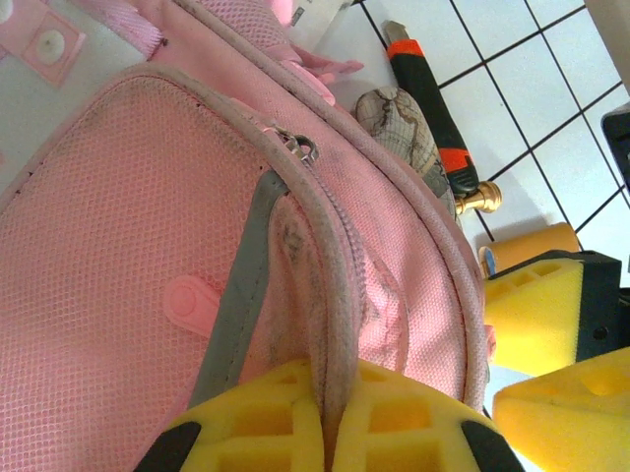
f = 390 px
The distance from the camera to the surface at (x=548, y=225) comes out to 39.2 centimetres.
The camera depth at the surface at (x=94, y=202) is 13.8 centimetres.
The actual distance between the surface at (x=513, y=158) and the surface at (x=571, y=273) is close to 25.8 centimetres.
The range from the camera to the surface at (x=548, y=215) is 39.4 centimetres.
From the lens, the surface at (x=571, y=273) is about 16.2 centimetres away.
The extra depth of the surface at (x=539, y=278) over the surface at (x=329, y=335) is 9.6 centimetres.
